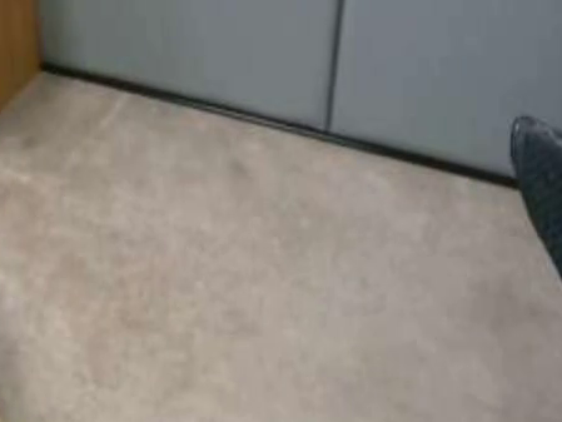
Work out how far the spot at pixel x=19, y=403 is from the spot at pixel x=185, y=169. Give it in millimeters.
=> 389
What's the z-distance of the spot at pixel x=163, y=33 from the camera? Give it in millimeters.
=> 1013
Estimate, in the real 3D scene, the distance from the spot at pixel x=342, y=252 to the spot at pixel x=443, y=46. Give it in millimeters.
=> 286
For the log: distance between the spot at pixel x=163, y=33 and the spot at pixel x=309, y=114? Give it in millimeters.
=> 269
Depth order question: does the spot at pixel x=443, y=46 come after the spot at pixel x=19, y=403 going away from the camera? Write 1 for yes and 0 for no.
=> 1
